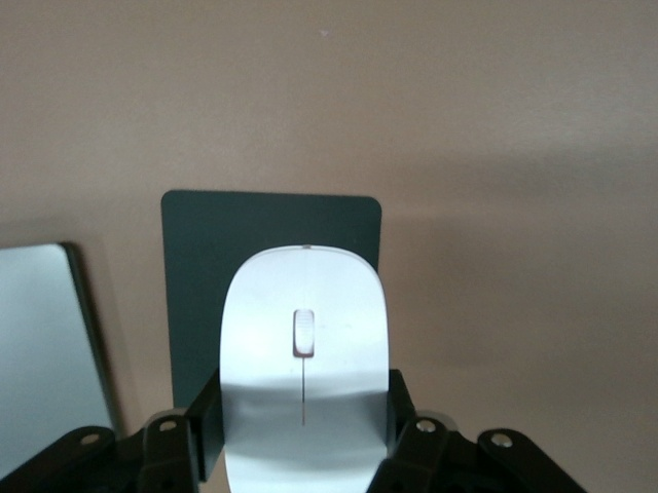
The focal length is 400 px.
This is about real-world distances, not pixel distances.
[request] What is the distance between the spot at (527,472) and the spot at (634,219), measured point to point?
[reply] They're about 26.4 cm apart.
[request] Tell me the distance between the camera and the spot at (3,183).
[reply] Roughly 30.0 cm from the viewpoint.
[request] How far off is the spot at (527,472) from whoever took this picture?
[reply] That's 9.4 cm.
